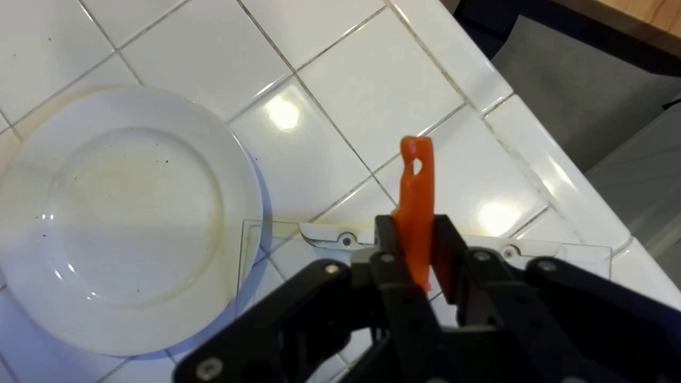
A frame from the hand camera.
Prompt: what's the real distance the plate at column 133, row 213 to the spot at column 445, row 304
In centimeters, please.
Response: 26.7 cm

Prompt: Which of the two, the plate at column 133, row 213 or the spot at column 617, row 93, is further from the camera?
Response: the spot at column 617, row 93

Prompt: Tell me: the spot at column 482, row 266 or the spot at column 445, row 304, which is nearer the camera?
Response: the spot at column 482, row 266

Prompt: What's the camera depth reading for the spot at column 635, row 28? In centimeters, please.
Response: 48.7 cm

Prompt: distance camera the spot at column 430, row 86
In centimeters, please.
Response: 33.8 cm

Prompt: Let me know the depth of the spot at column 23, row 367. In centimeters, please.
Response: 32.2 cm

